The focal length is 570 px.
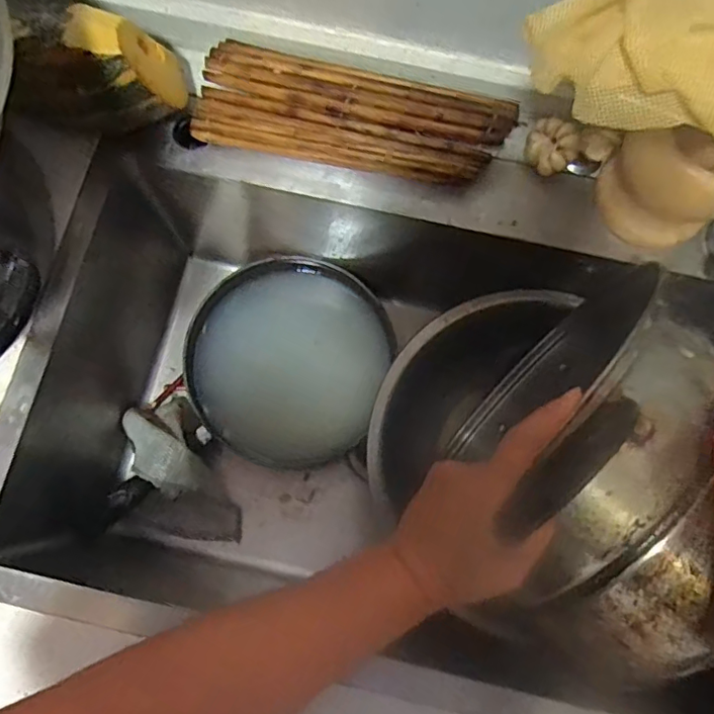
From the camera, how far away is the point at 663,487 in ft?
1.054

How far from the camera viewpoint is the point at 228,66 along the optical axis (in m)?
0.486

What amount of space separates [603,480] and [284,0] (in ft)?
1.455

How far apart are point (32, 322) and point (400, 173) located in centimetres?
33.7

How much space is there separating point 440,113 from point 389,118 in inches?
1.69

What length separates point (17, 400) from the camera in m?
0.455

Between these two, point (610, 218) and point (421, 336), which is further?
point (421, 336)

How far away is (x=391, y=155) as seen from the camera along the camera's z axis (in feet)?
1.614

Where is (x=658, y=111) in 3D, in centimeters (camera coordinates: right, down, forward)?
(15.7, -12.8, 29.5)

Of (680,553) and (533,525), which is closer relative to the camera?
(533,525)

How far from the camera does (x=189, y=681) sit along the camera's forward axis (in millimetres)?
277

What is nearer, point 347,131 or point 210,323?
point 347,131

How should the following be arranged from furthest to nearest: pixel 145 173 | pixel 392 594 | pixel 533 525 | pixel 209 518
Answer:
pixel 209 518 > pixel 145 173 > pixel 392 594 > pixel 533 525

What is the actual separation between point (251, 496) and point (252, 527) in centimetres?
3.5

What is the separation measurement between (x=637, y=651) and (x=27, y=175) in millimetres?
585

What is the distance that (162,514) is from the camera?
0.591 meters

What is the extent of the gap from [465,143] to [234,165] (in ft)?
0.665

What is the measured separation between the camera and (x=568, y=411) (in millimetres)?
313

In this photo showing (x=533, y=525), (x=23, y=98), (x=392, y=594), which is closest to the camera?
(x=533, y=525)

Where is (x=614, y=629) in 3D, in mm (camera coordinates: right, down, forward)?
(156, 166, 344)

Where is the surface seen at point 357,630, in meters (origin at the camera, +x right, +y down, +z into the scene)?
(0.000, 0.147, 0.304)

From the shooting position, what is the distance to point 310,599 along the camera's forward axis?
0.317m

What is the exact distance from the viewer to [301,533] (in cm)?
62.8
